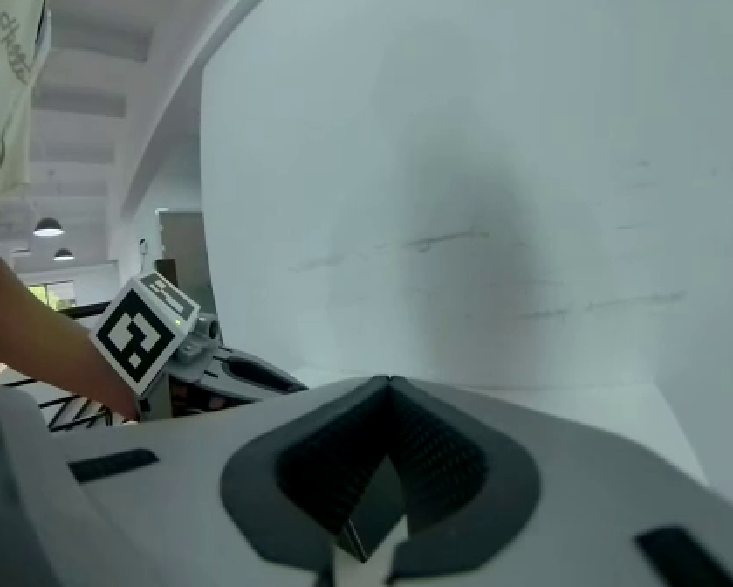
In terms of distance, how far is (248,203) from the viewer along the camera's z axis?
773 mm

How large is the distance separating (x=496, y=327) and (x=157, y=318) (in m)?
0.446

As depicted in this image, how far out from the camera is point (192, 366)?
200mm

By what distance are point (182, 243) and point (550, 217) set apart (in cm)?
485.2

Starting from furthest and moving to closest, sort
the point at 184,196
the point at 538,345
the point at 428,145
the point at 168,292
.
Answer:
the point at 184,196, the point at 428,145, the point at 538,345, the point at 168,292

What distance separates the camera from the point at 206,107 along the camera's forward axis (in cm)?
90.3

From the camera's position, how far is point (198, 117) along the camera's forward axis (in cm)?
132.4

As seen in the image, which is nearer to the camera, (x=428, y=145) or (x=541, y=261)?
(x=541, y=261)

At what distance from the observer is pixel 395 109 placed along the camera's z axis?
1.417ft

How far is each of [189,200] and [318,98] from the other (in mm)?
4506

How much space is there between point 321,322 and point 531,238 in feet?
1.645

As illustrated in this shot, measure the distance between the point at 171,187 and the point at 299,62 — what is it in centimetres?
442.3

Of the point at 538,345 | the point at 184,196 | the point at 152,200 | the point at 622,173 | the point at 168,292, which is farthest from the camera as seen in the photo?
the point at 184,196

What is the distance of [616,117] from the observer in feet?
0.759

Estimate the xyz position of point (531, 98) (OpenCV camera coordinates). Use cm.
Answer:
(25.4, -29.6, 29.6)

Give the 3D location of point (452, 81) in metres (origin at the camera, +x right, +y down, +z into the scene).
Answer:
(0.148, -0.367, 0.357)

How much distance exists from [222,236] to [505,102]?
970 millimetres

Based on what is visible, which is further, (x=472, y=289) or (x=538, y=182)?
(x=472, y=289)

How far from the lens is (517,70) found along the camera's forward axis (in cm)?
29.3

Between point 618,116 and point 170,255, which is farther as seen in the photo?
point 170,255

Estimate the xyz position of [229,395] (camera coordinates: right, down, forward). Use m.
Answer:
(-0.111, 0.084, 0.201)

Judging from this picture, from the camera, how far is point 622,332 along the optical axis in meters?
0.298

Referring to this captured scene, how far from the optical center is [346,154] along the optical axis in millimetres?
520
